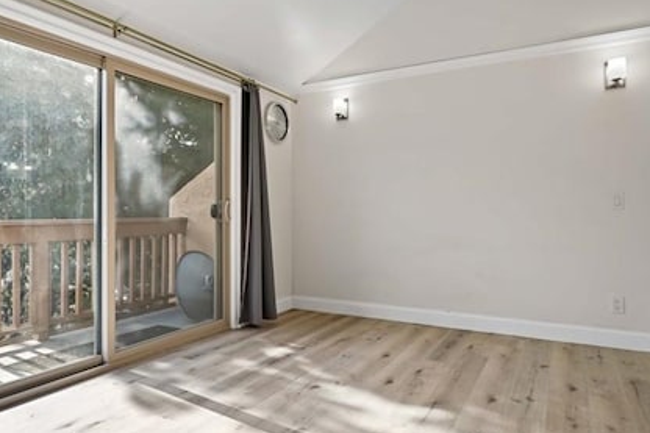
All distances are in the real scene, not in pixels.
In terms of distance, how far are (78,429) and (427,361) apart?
2110mm

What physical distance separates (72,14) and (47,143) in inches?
29.9

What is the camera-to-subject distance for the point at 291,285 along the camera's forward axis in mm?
4835

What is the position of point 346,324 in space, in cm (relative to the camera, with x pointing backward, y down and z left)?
(-419, 94, -17)

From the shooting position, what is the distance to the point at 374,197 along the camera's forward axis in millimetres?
4435

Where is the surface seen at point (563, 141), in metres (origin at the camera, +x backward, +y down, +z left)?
(-3.70, -0.57, -1.79)

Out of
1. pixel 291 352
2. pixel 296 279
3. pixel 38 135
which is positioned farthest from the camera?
pixel 296 279

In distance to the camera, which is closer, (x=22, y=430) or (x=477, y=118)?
(x=22, y=430)

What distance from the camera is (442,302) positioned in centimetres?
416

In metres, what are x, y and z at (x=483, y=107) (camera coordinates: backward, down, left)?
(-3.97, -0.91, -1.29)

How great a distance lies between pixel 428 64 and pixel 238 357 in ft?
9.48

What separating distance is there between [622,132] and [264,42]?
273cm

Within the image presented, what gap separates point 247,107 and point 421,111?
153 cm

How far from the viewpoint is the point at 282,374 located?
9.51 feet

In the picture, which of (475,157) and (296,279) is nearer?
(475,157)

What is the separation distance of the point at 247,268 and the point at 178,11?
2103 mm

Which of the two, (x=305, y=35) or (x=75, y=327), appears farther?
(x=305, y=35)

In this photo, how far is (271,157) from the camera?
4.49m

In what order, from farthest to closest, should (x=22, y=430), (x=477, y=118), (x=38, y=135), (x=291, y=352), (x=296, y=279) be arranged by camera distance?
(x=296, y=279) > (x=477, y=118) > (x=291, y=352) > (x=38, y=135) > (x=22, y=430)

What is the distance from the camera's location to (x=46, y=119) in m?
2.53

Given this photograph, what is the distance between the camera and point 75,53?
8.69ft

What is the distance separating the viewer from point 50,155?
2.56 metres

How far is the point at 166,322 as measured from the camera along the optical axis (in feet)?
11.1
